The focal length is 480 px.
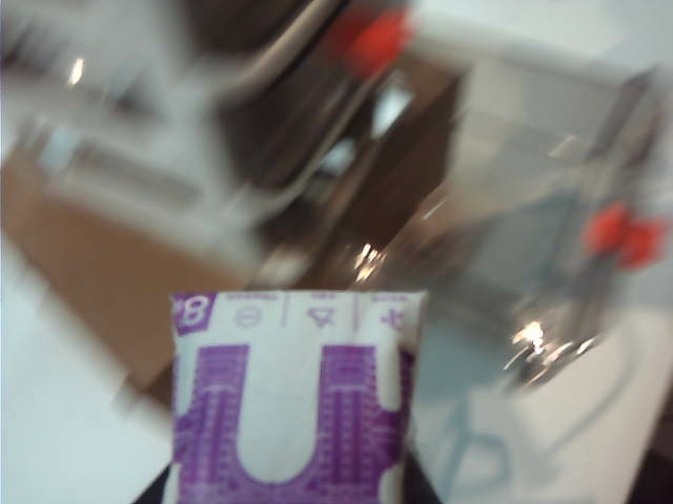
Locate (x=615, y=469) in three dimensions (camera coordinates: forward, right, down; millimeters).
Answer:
(248, 140, 112)

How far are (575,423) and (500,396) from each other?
0.134 feet

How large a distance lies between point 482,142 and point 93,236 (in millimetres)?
280

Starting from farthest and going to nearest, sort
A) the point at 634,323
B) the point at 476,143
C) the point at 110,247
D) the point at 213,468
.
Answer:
the point at 476,143, the point at 634,323, the point at 110,247, the point at 213,468

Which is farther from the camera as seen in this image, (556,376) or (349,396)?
(556,376)

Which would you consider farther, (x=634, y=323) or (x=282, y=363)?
(x=634, y=323)

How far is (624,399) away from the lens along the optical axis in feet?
0.875

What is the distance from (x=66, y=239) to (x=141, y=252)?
4.1 centimetres

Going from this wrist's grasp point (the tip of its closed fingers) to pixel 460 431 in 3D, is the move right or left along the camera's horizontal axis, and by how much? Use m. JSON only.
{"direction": "right", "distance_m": 0.072}

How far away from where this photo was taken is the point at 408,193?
32.0 cm

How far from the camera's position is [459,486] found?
0.250 metres

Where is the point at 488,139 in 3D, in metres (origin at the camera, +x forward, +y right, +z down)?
(0.375, 0.112, -0.090)

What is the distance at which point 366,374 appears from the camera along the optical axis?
0.081 m

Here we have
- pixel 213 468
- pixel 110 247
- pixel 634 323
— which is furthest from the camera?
pixel 634 323

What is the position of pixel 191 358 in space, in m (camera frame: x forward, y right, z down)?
(0.080, -0.026, 0.018)

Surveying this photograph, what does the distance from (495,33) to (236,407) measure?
0.458 m

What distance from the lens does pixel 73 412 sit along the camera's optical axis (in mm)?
285

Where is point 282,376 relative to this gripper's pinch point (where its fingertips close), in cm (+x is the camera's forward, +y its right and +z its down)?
(-1.6, -0.1, -1.7)

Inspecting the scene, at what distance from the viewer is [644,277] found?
0.305 metres

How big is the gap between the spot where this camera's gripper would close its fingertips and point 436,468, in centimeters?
18.7

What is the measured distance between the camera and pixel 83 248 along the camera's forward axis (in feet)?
0.773

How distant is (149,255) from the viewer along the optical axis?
231 millimetres

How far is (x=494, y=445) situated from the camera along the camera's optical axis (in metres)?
0.259

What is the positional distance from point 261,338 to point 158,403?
6.15 inches

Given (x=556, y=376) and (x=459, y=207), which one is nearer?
(x=556, y=376)

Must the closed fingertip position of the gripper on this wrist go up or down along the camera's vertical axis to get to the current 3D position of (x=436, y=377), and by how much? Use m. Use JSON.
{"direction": "down", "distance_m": 0.035}

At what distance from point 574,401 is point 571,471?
0.123 ft
